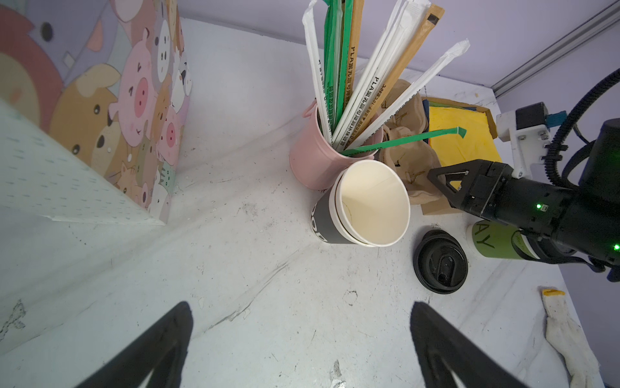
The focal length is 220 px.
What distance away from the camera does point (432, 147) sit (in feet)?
1.31

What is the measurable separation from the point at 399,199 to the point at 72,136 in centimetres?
26.5

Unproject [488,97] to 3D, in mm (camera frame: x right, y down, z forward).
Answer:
(516, -246, 612)

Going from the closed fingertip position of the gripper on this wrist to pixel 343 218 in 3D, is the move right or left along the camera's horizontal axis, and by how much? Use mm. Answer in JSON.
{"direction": "right", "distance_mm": 38}

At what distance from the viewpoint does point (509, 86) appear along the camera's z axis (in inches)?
25.02

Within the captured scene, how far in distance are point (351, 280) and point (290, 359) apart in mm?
128

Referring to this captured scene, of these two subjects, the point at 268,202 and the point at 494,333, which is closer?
the point at 268,202

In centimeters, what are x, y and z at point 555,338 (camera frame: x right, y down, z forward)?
(48.7, 26.8, 42.2)

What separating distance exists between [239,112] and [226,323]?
0.921ft

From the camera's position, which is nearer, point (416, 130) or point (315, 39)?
point (315, 39)

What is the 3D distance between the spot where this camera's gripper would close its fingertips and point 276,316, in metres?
0.22

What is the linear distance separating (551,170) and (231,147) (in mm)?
403

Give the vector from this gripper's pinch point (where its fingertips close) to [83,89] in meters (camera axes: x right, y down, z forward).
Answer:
(-0.101, -0.094, 0.004)

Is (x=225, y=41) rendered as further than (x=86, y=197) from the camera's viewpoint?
Yes

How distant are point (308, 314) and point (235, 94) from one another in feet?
1.08

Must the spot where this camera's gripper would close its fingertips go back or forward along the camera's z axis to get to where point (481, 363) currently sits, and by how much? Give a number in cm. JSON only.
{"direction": "back", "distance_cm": 3.0}

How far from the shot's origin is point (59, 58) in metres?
0.08

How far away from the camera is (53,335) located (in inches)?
8.44

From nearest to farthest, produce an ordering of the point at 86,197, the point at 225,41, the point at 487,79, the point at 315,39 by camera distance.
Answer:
1. the point at 86,197
2. the point at 315,39
3. the point at 225,41
4. the point at 487,79

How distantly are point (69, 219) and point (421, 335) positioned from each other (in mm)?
334

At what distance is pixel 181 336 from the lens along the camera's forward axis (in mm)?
85

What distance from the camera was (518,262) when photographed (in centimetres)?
46.5

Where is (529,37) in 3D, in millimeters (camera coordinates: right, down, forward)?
(536, -342, 519)

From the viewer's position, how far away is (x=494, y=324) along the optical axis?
0.40 meters

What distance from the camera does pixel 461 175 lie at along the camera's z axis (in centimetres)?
32.5

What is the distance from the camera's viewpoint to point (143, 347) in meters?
0.07

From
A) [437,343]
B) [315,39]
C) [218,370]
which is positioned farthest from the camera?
[218,370]
